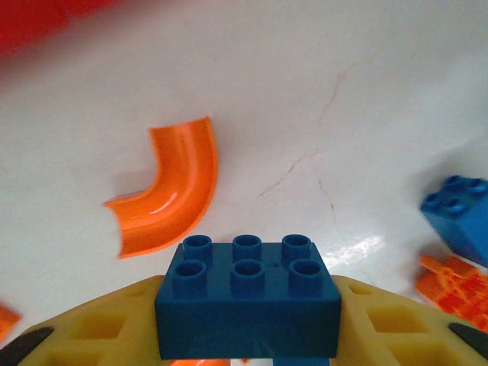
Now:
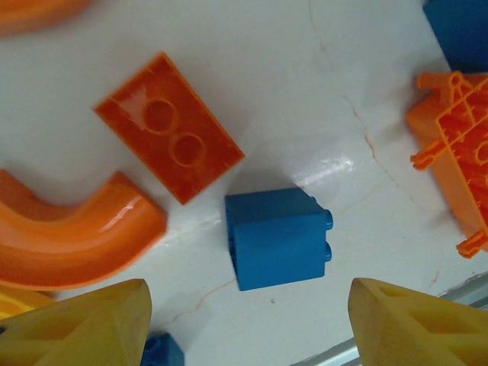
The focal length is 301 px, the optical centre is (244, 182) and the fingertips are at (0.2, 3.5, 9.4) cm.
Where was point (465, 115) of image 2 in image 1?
[460, 295]
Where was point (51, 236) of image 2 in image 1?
out of view
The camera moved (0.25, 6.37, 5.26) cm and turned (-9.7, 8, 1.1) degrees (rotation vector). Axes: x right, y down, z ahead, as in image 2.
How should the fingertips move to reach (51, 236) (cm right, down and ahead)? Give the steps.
Same point in image 1: out of view, so can't triangulate
Depth ≈ 12.0 cm
Right of the camera = (x − centre x) × depth / focal length = (51 − 244) × 12.0 / 301 = -7.7 cm
Down from the camera = (y − centre y) × depth / focal length = (236 − 182) × 12.0 / 301 = 2.2 cm
Offset = (right, down, depth) − fingertips = (-7.7, 2.2, 12.0) − (0.2, 3.5, 9.4) = (-7.9, -1.3, 2.6) cm
Would the fingertips close on that exact spot? no
